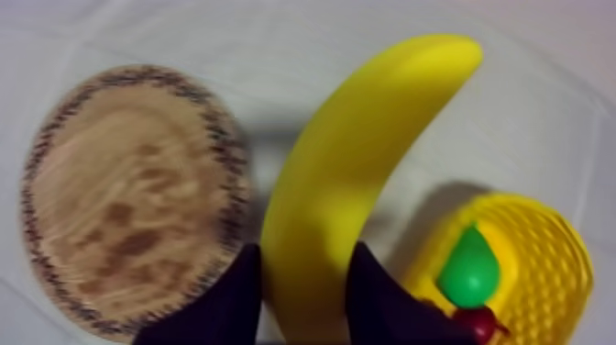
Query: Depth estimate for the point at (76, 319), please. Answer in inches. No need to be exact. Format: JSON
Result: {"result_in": 12}
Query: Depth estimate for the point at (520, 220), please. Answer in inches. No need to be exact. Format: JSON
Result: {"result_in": 12}
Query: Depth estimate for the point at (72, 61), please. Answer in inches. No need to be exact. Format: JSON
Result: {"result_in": 14}
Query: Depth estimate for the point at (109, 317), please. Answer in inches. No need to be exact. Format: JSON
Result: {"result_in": 12}
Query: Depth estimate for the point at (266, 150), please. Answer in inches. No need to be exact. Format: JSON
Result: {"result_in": 14}
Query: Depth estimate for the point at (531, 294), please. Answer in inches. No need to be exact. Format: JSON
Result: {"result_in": 12}
